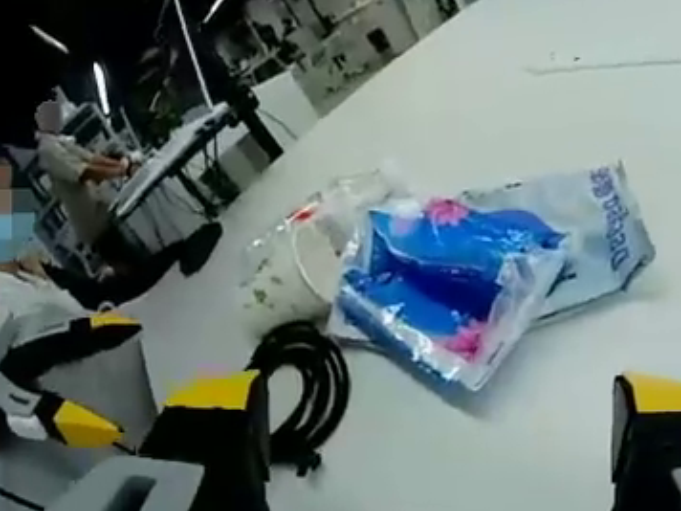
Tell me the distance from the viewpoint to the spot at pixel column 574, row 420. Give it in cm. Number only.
15.5
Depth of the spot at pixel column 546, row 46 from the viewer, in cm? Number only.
45.5
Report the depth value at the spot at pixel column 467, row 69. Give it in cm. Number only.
54.8
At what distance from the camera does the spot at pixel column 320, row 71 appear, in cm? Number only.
458.5
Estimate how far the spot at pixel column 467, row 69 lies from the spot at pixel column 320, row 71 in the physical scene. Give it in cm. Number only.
450.1
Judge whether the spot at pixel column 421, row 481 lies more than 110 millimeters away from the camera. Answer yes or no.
yes
